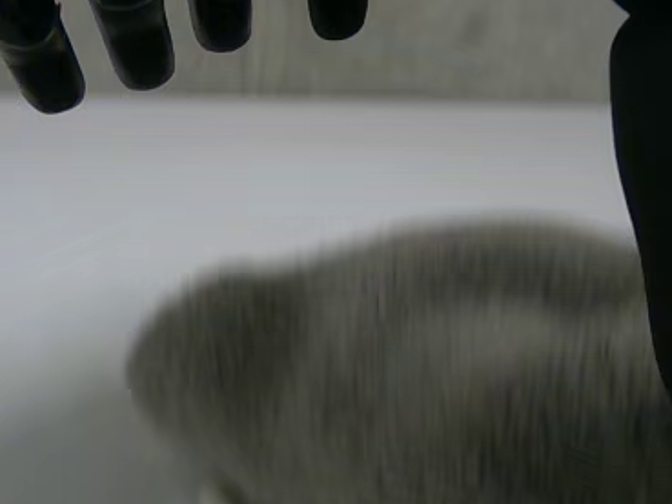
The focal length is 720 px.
How far away does point [485, 104] sit from the point where this was shot (metres)? Answer: 0.721 m
Could you estimate how far point [498, 80] is from the camera (metres)? Answer: 0.725 m
Is distance camera to point [124, 219] smaller than 0.2 m? (yes/no) Answer: No
